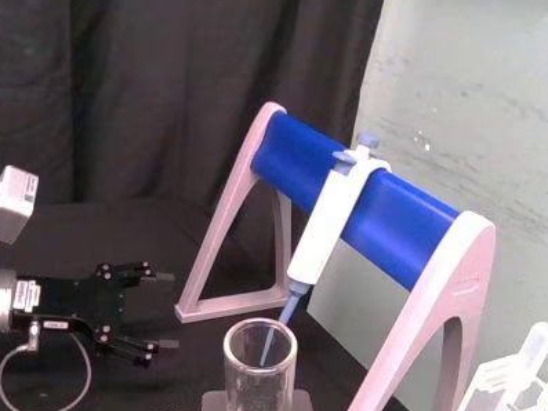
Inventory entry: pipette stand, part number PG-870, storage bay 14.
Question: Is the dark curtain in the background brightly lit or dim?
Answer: The curtain looks dim, with its folds only faintly visible.

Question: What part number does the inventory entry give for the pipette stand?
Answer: The entry gives the part number as PG-870.

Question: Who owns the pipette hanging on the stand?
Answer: The photo doesn't show who owns it, so I can't tell.

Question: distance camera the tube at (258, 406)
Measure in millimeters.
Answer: about 126mm

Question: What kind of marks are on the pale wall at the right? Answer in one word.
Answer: Scuffs

